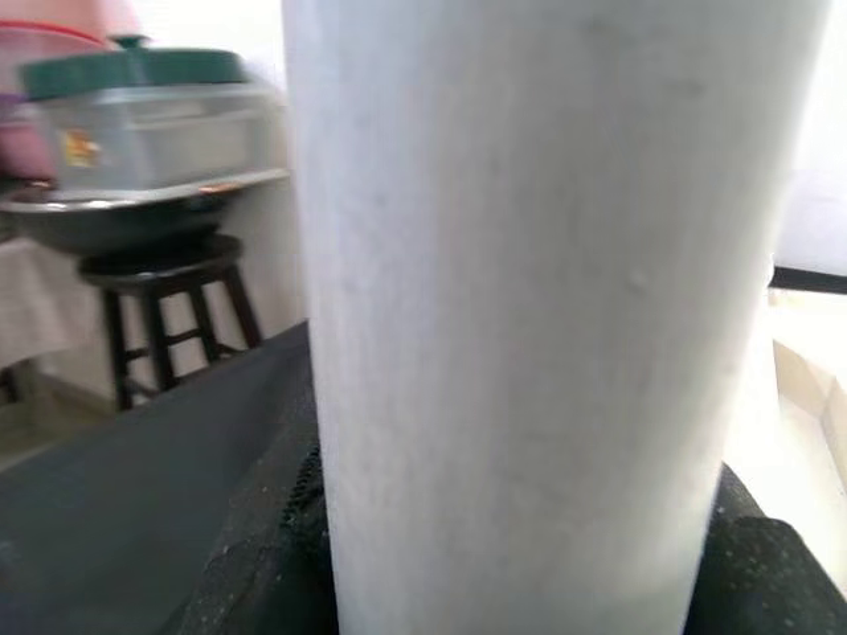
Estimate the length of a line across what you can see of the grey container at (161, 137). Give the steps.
Actual size ≈ 14.5 cm
Opposite edges: (155, 88), (167, 187)
Apparent size = √((167 - 155)² + (187 - 88)²) = 100 px
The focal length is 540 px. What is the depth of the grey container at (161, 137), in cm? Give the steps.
Depth = focal length × actual size / apparent size = 540 × 14.5 / 100 = 78.3 cm
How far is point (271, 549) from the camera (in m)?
0.058
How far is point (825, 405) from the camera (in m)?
0.336
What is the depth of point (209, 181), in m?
0.882
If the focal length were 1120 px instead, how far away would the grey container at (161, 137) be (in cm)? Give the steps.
Depth = focal length × actual size / apparent size = 1120 × 14.5 / 100 = 162.4 cm
